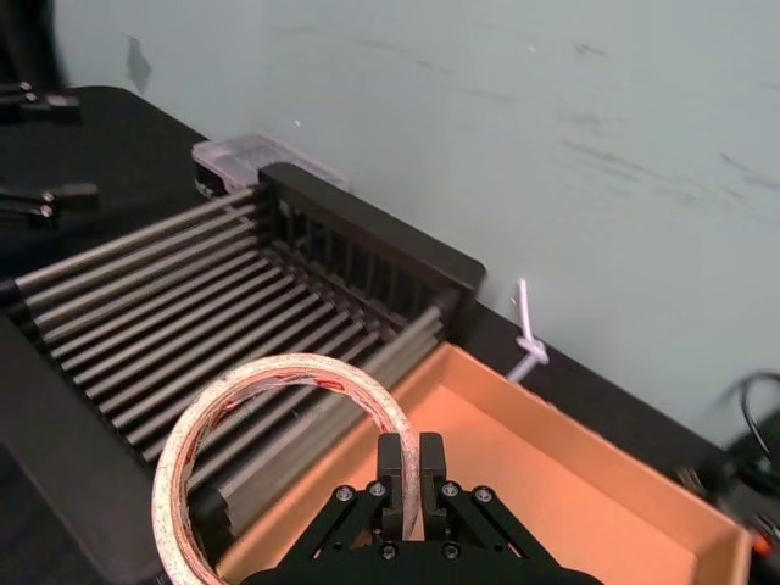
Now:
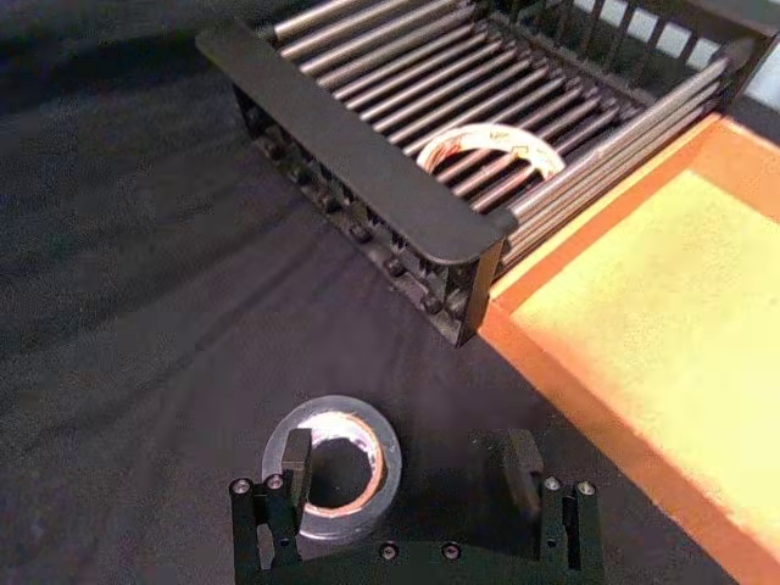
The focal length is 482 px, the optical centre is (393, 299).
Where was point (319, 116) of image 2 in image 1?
[28, 395]
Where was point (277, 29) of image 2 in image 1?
[19, 282]
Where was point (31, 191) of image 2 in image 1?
out of view
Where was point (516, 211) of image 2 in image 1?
[225, 490]
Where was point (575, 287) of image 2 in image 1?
hidden
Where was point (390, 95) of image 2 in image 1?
[168, 323]
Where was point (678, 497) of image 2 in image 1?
out of view
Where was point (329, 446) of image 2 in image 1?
out of view
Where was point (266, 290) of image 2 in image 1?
out of view
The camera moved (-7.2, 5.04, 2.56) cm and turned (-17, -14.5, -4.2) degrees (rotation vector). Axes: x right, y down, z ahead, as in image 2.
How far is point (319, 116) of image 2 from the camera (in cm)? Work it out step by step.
Same point in image 1: (28, 395)
Lens distortion: small
With the camera's turn undone = (28, 395) rotated by (17, 14.5, 4.2) degrees = (194, 228)
Parallax in x = 194 - 319 = -125 px
Pixels from centre = 194 - 393 = -199 px
Depth = (focal length × move right - pixels from centre × move ahead) / parallax = (482 × (-7.2) - (-199) × 2.56) / (-125) = (-3470.4 - (-509.44)) / (-125) = -2960.96 / (-125) = 23.7 cm
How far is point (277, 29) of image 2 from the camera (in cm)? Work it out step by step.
Same point in image 1: (19, 282)
Lens distortion: small
With the camera's turn undone = (19, 282) rotated by (17, 14.5, 4.2) degrees = (177, 124)
Parallax in x = 177 - 277 = -100 px
Pixels from centre = 177 - 393 = -216 px
Depth = (focal length × move right - pixels from centre × move ahead) / parallax = (482 × (-7.2) - (-216) × 2.56) / (-100) = (-3470.4 - (-552.96)) / (-100) = -2917.44 / (-100) = 29.2 cm
